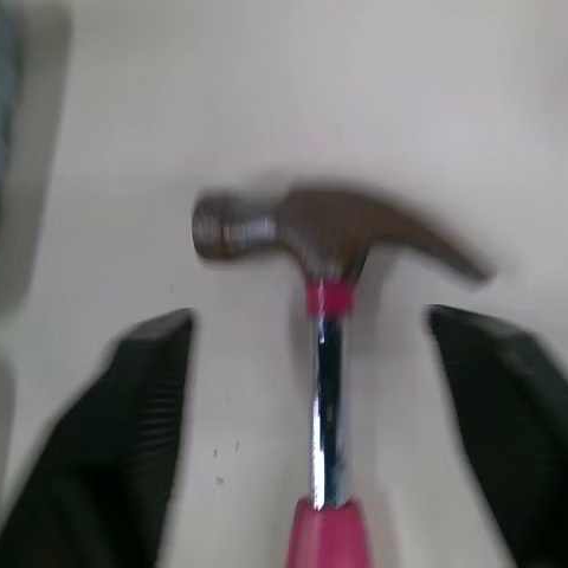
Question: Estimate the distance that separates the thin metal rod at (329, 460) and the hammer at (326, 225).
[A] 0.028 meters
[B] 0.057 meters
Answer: [B]

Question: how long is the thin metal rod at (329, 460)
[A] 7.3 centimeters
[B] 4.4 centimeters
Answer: [B]

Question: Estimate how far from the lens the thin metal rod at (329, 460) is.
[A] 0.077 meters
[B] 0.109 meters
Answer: [B]

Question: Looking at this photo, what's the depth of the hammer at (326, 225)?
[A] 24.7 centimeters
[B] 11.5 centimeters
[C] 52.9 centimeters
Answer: [B]

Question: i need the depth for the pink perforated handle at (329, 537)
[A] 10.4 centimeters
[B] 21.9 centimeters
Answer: [A]

